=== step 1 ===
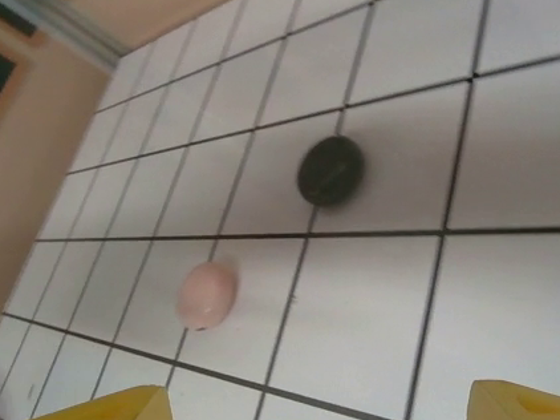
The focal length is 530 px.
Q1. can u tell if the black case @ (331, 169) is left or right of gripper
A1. right

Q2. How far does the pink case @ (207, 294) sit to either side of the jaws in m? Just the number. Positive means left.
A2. +0.07

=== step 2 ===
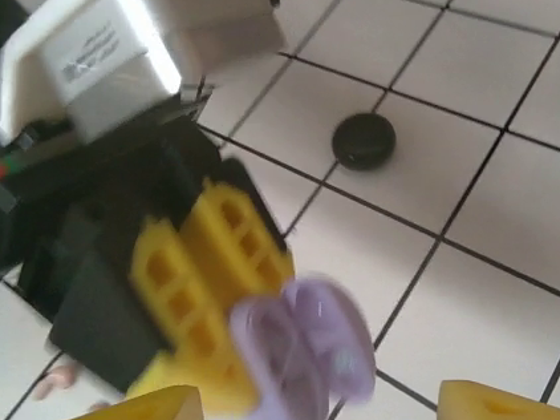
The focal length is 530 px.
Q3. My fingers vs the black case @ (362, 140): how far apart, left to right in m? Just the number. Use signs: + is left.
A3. -0.04

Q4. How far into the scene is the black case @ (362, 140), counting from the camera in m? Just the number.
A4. 0.39

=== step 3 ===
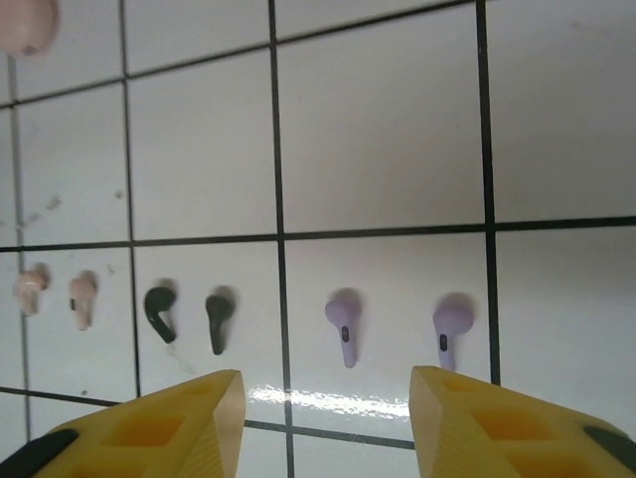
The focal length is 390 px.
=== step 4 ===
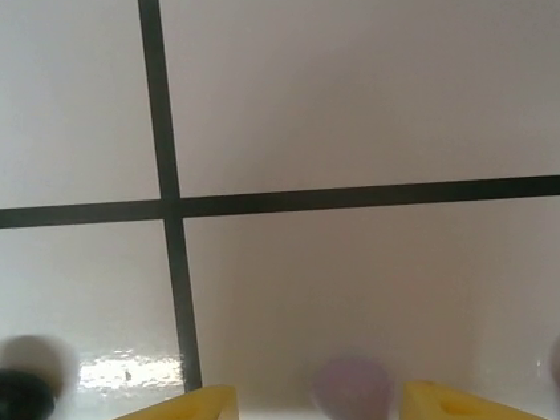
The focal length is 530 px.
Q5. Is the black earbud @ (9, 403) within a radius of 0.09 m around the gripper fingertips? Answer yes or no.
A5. yes

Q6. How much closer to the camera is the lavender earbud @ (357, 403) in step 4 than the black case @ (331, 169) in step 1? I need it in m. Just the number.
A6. 0.22

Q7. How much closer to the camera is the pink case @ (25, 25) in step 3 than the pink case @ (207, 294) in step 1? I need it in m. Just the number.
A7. 0.12

